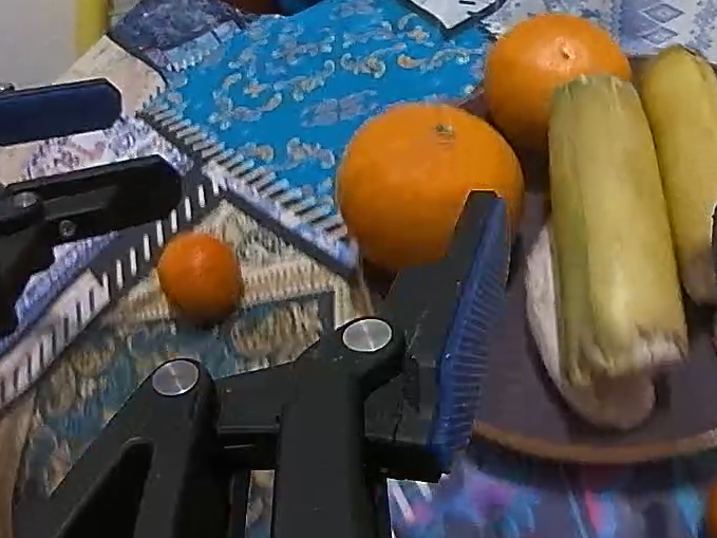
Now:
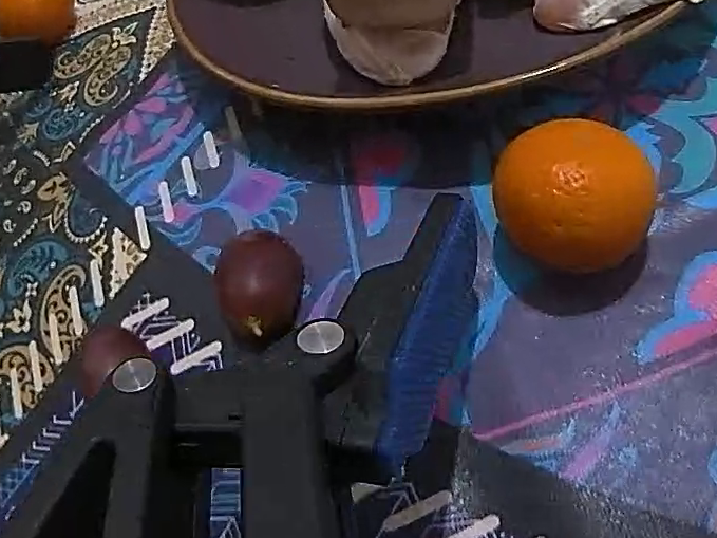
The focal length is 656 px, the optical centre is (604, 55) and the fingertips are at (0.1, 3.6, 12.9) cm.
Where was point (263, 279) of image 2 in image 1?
out of view
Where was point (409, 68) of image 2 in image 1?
[627, 416]
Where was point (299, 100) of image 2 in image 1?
[539, 449]
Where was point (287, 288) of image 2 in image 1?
out of view
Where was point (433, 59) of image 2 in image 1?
[645, 407]
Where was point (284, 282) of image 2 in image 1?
out of view
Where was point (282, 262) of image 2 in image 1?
out of view
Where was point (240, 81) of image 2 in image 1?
[485, 429]
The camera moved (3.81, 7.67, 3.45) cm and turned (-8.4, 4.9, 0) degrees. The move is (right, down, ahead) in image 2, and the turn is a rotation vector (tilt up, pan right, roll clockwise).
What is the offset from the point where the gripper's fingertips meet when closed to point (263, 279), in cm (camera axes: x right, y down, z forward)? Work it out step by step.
In image 1: out of view, so can't triangulate
Depth ≈ 11.5 cm
Right of the camera ≈ -7.0 cm
Down from the camera ≈ 4.6 cm
Offset = (right, down, depth) - fingertips = (-7.0, 4.6, 11.5) - (0.1, 3.6, 12.9) = (-7.1, 1.0, -1.4) cm
Is that point where the fingertips would close? no
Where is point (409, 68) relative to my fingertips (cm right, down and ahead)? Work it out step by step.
In image 1: (627, 416)
Lens distortion: too large to triangulate
Depth ≈ 15.1 cm
Right of the camera = (x - centre x) · depth / focal length = (409 - 604) · 15.1 / 656 = -4.5 cm
Down from the camera = (y - centre y) · depth / focal length = (68 - 55) · 15.1 / 656 = 0.3 cm
Offset = (right, down, depth) - fingertips = (-4.5, 0.3, 15.1) - (0.1, 3.6, 12.9) = (-4.6, -3.3, 2.2) cm
Is that point where the fingertips would close? no
